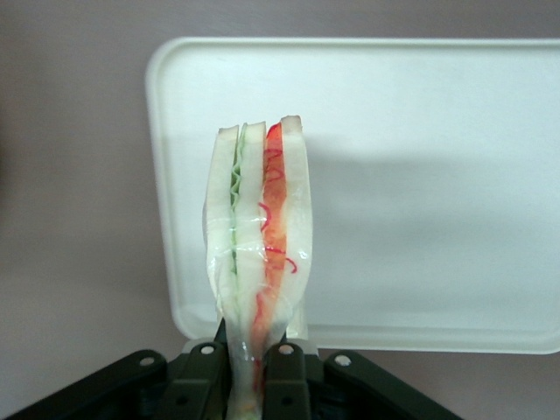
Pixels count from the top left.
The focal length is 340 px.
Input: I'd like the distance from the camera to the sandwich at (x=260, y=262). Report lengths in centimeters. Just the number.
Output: 13.4
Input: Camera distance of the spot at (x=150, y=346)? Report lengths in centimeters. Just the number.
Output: 34.6
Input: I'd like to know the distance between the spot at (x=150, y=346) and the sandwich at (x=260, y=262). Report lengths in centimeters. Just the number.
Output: 27.3
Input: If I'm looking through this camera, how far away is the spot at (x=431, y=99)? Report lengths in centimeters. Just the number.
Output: 25.6
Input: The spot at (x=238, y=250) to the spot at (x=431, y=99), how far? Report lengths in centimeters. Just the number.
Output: 20.4
